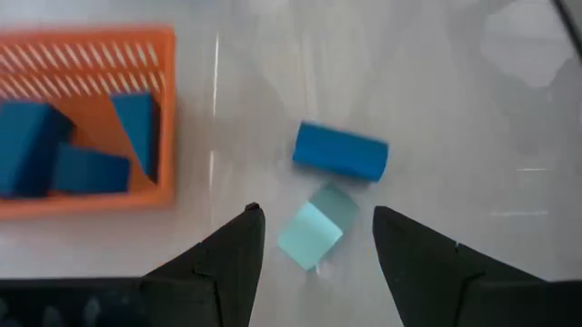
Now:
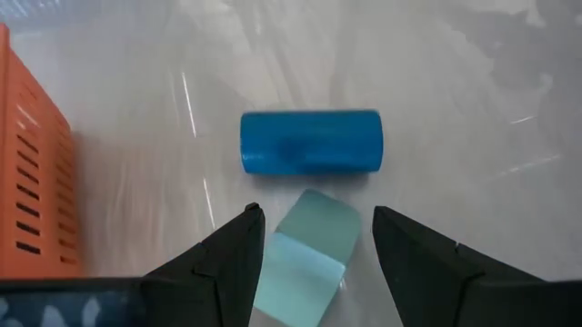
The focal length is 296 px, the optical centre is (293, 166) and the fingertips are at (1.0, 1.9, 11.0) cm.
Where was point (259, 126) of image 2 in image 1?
[311, 135]
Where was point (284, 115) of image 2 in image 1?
[327, 132]
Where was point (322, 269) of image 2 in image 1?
[328, 231]
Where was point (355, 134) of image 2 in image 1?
[369, 155]
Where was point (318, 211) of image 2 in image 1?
[333, 197]
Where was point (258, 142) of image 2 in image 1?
[307, 143]
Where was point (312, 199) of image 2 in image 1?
[329, 189]
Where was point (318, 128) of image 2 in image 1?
[347, 145]
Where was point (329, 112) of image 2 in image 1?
[356, 136]
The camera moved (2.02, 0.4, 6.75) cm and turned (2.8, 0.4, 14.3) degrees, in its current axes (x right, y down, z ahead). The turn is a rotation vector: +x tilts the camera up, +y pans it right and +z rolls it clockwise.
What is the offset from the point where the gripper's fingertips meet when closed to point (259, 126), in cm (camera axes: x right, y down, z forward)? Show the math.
Same point in image 1: (311, 135)
Lens distortion: small
Corrected for the turn = (311, 135) rotated by (-2.8, -0.4, -14.3) degrees = (302, 146)
Shift in x = 302 - 259 = 43 px
Pixels from centre = 302 - 293 = 9 px
Depth = (focal length · move right - pixels from centre · move ahead) / shift = (296 · 2.02 - 9 · 6.75) / 43 = (597.92 - 60.75) / 43 = 537.17 / 43 = 12.5 cm
Right of the camera = (x - centre x) · depth / focal length = (259 - 293) · 12.5 / 296 = -1.4 cm
Down from the camera = (y - centre y) · depth / focal length = (126 - 166) · 12.5 / 296 = -1.7 cm
From the fingertips = (right, down, depth) - fingertips = (-1.4, -1.7, 12.5) - (1.0, 1.9, 11.0) = (-2.4, -3.6, 1.5) cm
Would closing now pinch that exact spot? no
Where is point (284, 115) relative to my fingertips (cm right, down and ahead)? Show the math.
Same point in image 1: (327, 132)
Lens distortion: small
Corrected for the turn = (327, 132) rotated by (-2.8, -0.4, -14.3) degrees = (317, 139)
Shift in x = 317 - 284 = 33 px
Pixels from centre = 317 - 293 = 24 px
Depth = (focal length · move right - pixels from centre · move ahead) / shift = (296 · 2.02 - 24 · 6.75) / 33 = (597.92 - 162) / 33 = 435.92 / 33 = 13.2 cm
Right of the camera = (x - centre x) · depth / focal length = (284 - 293) · 13.2 / 296 = -0.4 cm
Down from the camera = (y - centre y) · depth / focal length = (115 - 166) · 13.2 / 296 = -2.3 cm
From the fingertips = (right, down, depth) - fingertips = (-0.4, -2.3, 13.2) - (1.0, 1.9, 11.0) = (-1.4, -4.2, 2.2) cm
Would closing now pinch that exact spot? no
